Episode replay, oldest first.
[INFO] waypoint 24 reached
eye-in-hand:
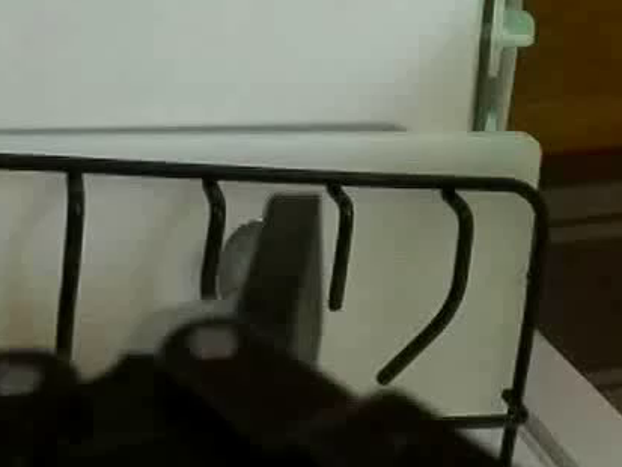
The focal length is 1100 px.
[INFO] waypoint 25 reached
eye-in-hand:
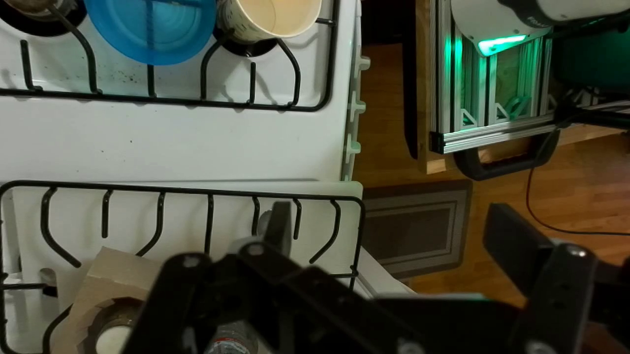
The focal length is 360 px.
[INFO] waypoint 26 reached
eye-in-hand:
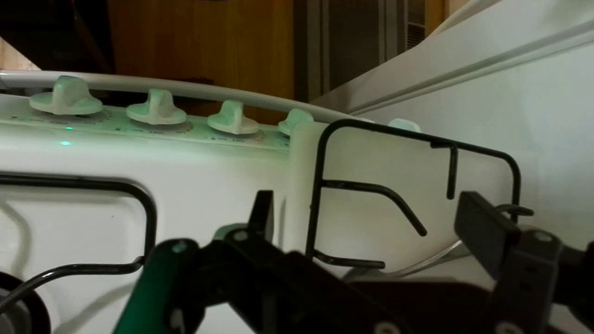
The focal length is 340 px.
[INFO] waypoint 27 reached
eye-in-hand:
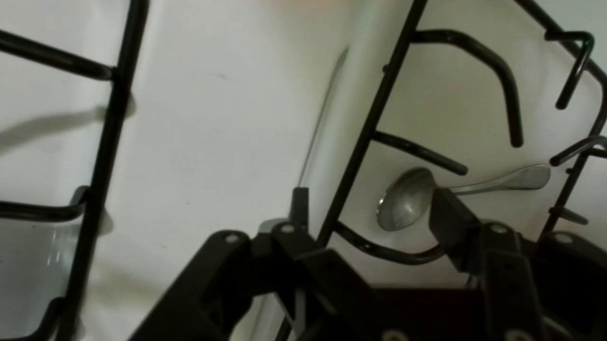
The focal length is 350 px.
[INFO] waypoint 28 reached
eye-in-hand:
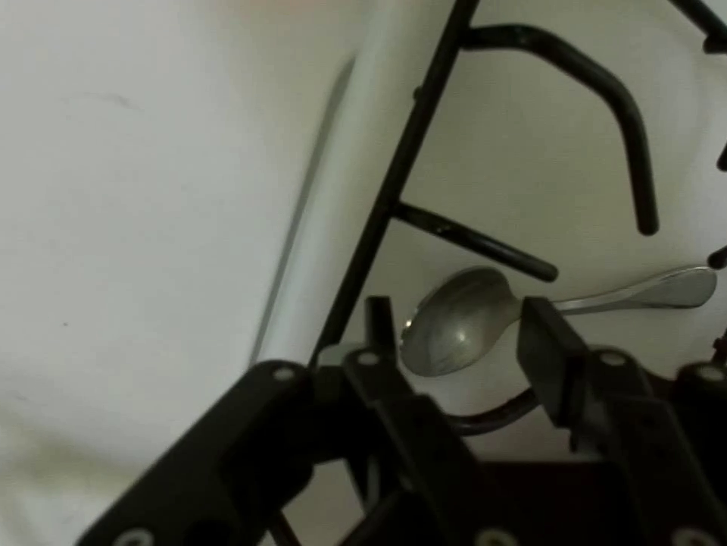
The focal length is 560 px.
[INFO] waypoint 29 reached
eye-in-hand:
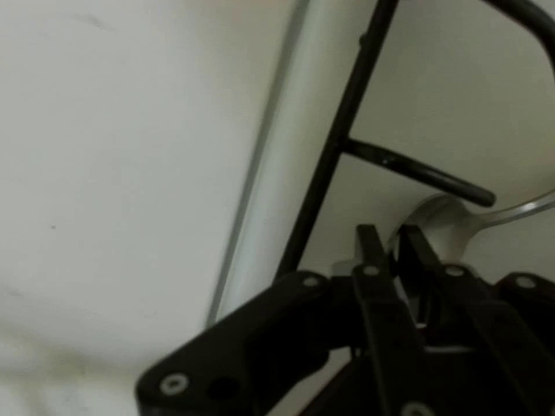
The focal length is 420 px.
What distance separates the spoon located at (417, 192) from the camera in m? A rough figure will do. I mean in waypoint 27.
0.23 m, roughly.
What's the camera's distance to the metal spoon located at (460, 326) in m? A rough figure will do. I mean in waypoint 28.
Maybe 0.22 m.
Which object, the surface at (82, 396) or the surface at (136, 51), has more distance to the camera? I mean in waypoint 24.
It's the surface at (136, 51).
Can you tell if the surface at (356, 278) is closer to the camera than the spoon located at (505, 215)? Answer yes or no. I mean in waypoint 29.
yes
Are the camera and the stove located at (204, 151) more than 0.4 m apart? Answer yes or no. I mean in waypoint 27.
no
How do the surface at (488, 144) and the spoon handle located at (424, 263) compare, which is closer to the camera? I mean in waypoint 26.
The spoon handle located at (424, 263) sits closer.
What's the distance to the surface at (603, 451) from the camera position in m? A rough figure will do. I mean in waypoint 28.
0.10 m or so.
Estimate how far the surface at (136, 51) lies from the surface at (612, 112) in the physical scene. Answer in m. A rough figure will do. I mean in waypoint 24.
That's roughly 1.18 m.
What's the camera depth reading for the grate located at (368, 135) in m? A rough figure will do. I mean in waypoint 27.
The camera is 0.20 m from the grate located at (368, 135).
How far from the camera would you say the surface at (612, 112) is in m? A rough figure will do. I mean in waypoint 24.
Roughly 1.55 m from the viewpoint.
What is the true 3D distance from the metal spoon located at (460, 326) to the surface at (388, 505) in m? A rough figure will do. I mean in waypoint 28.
About 0.14 m.
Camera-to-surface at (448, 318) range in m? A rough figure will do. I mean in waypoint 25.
Approximately 0.09 m.
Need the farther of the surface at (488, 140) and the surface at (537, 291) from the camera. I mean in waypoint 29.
It would be the surface at (488, 140).
